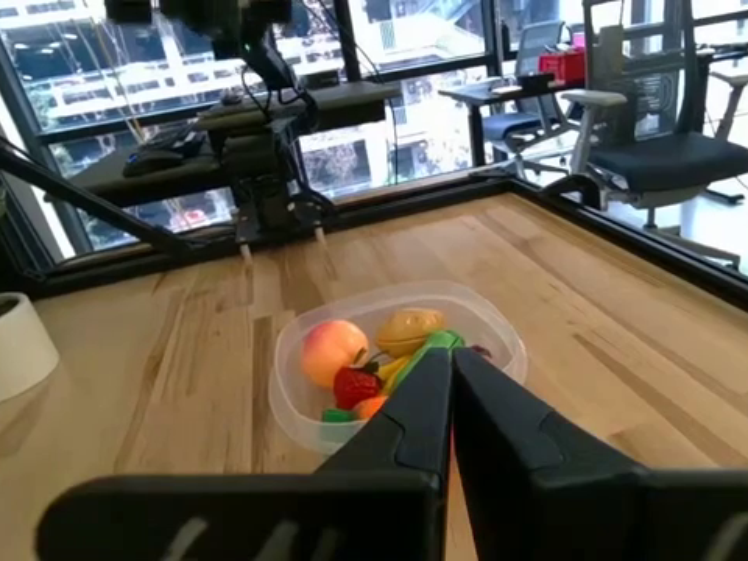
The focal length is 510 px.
Input: At what distance from the camera does the red strawberry @ (357, 384) appear? Reply in plain English.
Output: It's roughly 357 millimetres from the lens.
Input: Looking at the peach @ (337, 342), how wide is it? Reply in plain English.
Output: About 54 millimetres, judging by the image.
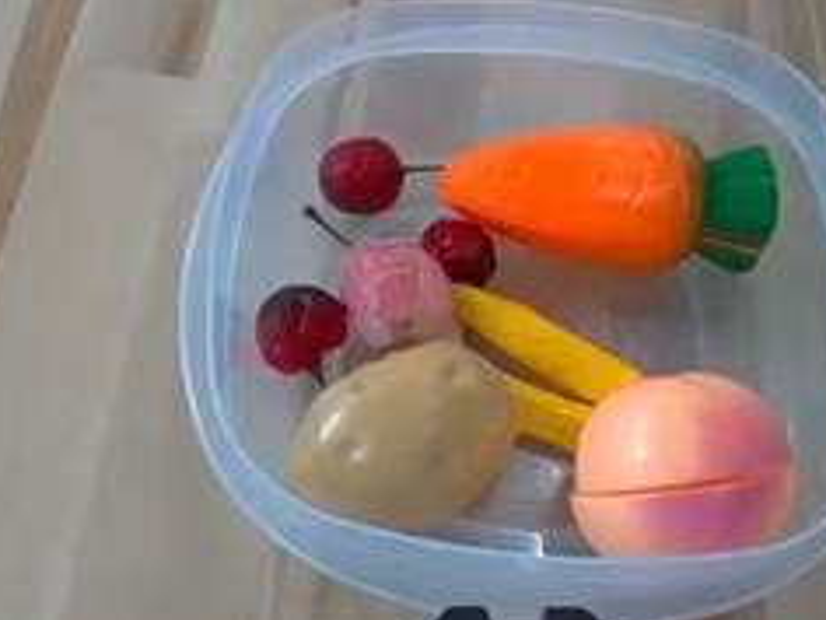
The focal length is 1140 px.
Input: At what distance from the camera does the tan potato appear? Reply in plain English.
Output: It's roughly 272 millimetres from the lens.
Input: Looking at the carrot @ (607, 194), how wide is it? Reply in plain English.
Output: About 37 millimetres, judging by the image.
